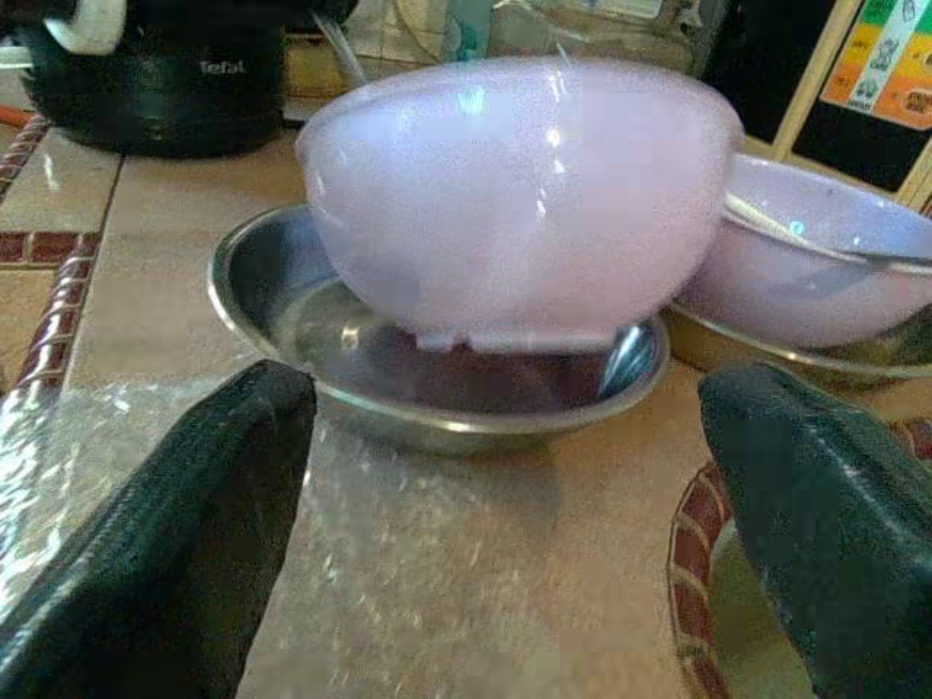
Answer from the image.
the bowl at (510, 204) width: 7.8 cm
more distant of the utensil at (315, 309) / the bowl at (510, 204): The utensil
